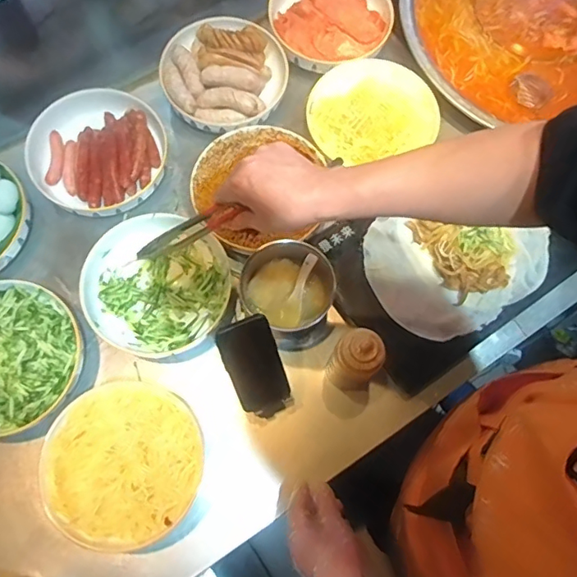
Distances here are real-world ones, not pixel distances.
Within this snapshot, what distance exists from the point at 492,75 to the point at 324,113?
313 millimetres

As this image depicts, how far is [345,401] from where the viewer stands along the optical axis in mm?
809

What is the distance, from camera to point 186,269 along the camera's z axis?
0.856 m

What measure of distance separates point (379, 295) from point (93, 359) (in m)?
0.459

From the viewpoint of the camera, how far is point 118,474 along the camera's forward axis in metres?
0.706

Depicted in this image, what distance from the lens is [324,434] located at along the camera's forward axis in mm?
797

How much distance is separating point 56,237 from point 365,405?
583 mm

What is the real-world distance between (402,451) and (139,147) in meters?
0.974

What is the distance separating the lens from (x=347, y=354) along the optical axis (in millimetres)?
678

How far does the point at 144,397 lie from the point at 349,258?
0.381m

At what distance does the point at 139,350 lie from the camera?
793 millimetres

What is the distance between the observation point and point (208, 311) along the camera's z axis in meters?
0.824

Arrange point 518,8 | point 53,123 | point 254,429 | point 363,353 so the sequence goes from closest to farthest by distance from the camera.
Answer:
1. point 363,353
2. point 254,429
3. point 53,123
4. point 518,8

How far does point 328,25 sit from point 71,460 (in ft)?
2.776

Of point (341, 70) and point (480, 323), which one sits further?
point (341, 70)

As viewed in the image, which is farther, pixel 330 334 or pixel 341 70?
pixel 341 70

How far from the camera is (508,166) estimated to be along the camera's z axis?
446mm

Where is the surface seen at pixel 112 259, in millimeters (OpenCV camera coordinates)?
(-281, -46, 832)

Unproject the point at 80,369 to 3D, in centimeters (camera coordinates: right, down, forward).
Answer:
(-30.7, 12.0, 76.8)

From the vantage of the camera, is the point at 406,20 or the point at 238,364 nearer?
the point at 238,364

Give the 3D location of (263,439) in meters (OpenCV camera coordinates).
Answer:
(-0.038, 0.229, 0.787)

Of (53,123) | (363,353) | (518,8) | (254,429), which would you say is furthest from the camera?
(518,8)

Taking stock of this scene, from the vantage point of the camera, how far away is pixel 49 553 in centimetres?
72.6
